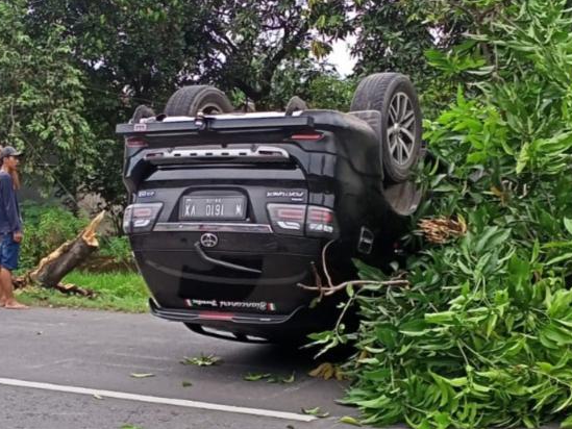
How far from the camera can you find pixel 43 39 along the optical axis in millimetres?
15021

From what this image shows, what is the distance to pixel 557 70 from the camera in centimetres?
583

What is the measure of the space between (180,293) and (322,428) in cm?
167

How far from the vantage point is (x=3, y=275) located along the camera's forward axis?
1029 centimetres

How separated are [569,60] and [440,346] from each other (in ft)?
7.06

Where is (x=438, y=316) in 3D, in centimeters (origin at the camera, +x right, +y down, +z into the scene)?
(86, 58, 509)

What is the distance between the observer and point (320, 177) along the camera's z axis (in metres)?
5.78

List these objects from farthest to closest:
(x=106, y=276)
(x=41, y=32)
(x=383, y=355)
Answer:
(x=41, y=32), (x=106, y=276), (x=383, y=355)

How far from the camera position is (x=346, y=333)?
6.24m

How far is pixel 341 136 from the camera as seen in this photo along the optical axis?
5815 mm

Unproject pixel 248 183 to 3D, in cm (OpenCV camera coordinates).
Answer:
(-25, -21, 603)

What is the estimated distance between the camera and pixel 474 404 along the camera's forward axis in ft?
16.2

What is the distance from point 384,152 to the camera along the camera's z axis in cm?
616

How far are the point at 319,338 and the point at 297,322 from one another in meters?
0.32

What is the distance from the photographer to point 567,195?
5.82 meters

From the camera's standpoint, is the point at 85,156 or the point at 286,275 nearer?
the point at 286,275

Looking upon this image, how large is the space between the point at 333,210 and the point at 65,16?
11.1 metres

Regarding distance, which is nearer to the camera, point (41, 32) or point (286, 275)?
point (286, 275)

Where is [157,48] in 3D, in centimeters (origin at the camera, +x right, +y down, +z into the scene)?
(-221, -287, 1558)

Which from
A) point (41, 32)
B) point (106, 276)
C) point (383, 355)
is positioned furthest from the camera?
point (41, 32)

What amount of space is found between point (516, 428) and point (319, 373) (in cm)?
180

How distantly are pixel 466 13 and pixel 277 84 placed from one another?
10.7 m

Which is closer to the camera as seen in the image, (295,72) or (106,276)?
(106,276)
